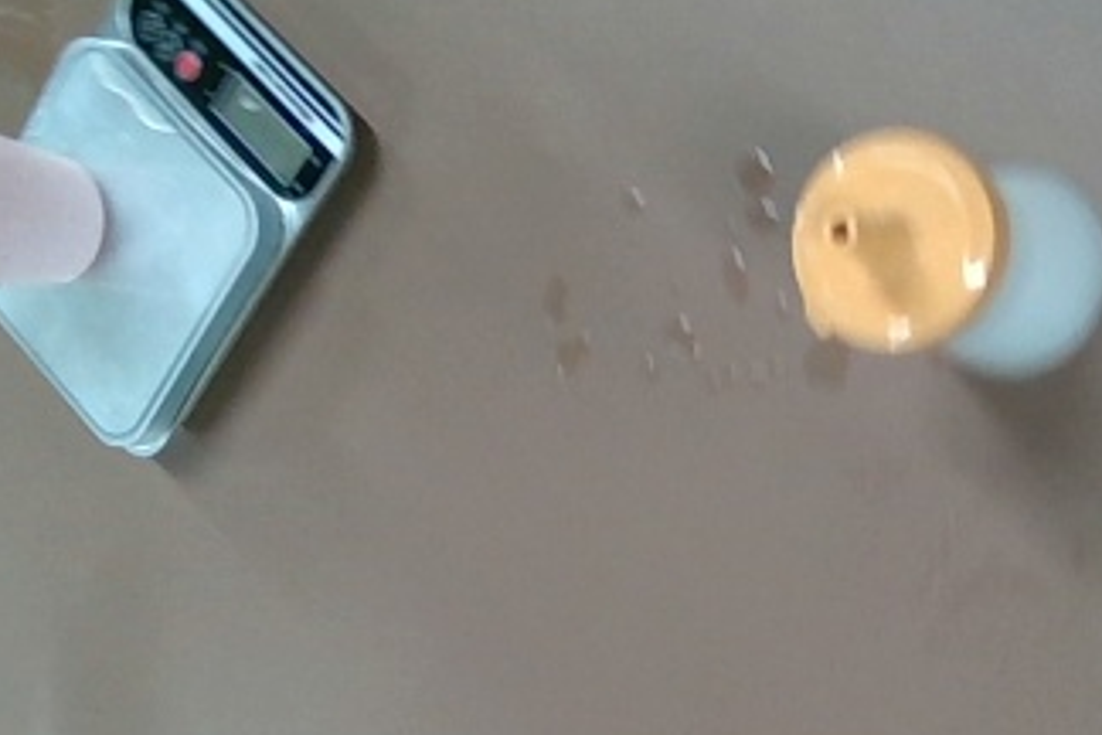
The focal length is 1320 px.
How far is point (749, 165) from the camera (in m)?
0.511
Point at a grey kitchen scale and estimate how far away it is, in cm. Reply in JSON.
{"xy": [209, 134], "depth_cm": 58.7}
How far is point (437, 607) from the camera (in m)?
0.598
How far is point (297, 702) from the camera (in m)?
0.638
